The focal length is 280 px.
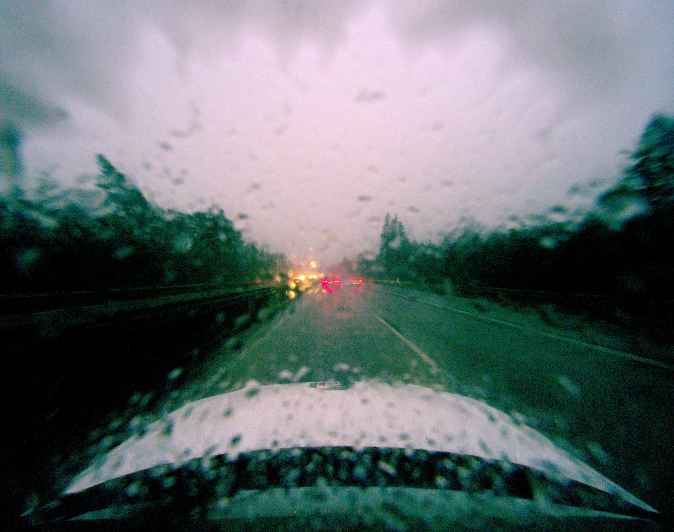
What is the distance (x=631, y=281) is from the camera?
813 inches

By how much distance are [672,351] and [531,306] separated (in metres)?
8.66

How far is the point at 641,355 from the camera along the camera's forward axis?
5.48 m

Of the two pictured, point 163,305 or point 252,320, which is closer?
point 163,305

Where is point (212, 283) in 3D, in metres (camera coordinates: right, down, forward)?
(-4.19, 0.60, 9.36)

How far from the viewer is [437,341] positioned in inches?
261

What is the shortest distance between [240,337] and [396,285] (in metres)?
36.5

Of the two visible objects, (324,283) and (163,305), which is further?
(324,283)

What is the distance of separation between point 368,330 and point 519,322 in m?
5.06

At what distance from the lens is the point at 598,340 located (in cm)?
641

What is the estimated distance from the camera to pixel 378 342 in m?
6.43

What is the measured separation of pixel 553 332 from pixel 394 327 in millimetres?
3974

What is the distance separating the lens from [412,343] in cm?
631

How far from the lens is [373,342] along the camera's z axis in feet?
21.3

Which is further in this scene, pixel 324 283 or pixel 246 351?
pixel 324 283

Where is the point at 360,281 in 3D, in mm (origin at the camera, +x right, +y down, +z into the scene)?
(3417, 2335, 41624)

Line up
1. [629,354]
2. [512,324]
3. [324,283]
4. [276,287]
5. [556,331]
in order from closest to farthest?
1. [629,354]
2. [556,331]
3. [512,324]
4. [276,287]
5. [324,283]

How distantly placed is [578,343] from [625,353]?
0.95 m

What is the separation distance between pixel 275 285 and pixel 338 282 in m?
7.97

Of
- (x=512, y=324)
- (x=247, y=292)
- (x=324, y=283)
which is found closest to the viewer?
(x=512, y=324)

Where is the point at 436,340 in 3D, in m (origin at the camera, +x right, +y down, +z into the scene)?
(2.34, 1.75, 6.73)

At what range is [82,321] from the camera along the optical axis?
15.3 feet

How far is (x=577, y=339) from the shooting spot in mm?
6740
